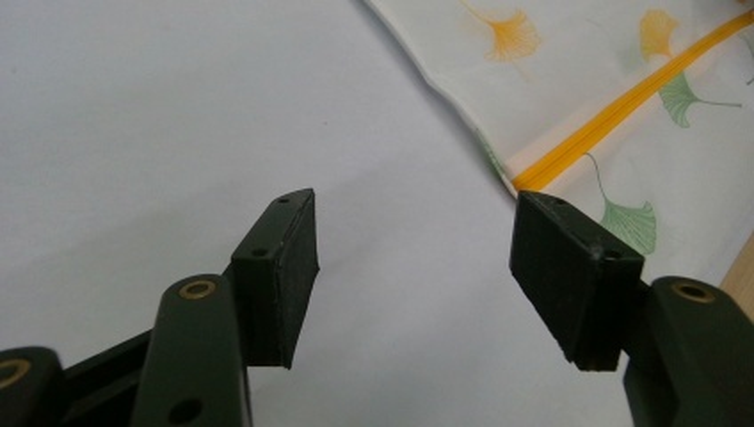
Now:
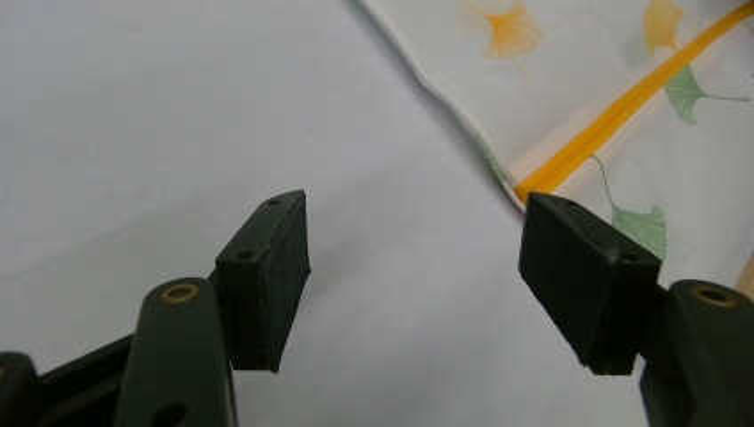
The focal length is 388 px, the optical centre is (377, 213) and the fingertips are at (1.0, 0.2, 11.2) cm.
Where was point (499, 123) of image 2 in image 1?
[499, 121]
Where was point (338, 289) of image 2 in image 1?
[343, 285]
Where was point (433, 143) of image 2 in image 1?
[436, 138]
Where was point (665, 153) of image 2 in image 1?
[658, 153]
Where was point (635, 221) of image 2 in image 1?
[627, 215]
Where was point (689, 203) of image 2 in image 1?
[679, 200]
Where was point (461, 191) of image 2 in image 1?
[462, 183]
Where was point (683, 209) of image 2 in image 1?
[674, 205]
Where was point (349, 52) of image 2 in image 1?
[359, 53]
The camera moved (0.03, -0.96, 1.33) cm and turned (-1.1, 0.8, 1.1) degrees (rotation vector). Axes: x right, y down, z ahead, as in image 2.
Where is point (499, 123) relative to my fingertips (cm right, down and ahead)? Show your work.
Same point in image 1: (499, 121)
Lens distortion: small
Corrected for the turn = (499, 121) rotated by (1.1, -0.8, -1.1) degrees = (492, 111)
Disparity in y = 111 - 123 = -12 px
Pixels from centre = 111 - 213 = -102 px
Depth = (focal length · move down - pixels from centre · move ahead) / disparity = (388 · (-0.96) - (-102) · 1.33) / (-12) = (-372.48 - (-135.66)) / (-12) = -236.82 / (-12) = 19.7 cm
Right of the camera = (x - centre x) · depth / focal length = (499 - 377) · 19.7 / 388 = 6.2 cm
Down from the camera = (y - centre y) · depth / focal length = (123 - 213) · 19.7 / 388 = -4.6 cm
Offset = (right, down, depth) - fingertips = (6.2, -4.6, 19.7) - (1.0, 0.2, 11.2) = (5.2, -4.8, 8.5) cm
Between the fingers? no
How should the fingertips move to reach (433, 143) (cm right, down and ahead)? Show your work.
Same point in image 1: (436, 138)
Lens distortion: small
Corrected for the turn = (436, 138) rotated by (1.1, -0.8, -1.1) degrees = (429, 129)
Disparity in y = 129 - 143 = -14 px
Pixels from centre = 129 - 213 = -84 px
Depth = (focal length · move down - pixels from centre · move ahead) / disparity = (388 · (-0.96) - (-84) · 1.33) / (-14) = (-372.48 - (-111.72)) / (-14) = -260.76 / (-14) = 18.6 cm
Right of the camera = (x - centre x) · depth / focal length = (433 - 377) · 18.6 / 388 = 2.7 cm
Down from the camera = (y - centre y) · depth / focal length = (143 - 213) · 18.6 / 388 = -3.4 cm
Offset = (right, down, depth) - fingertips = (2.7, -3.4, 18.6) - (1.0, 0.2, 11.2) = (1.7, -3.6, 7.4) cm
Between the fingers? no
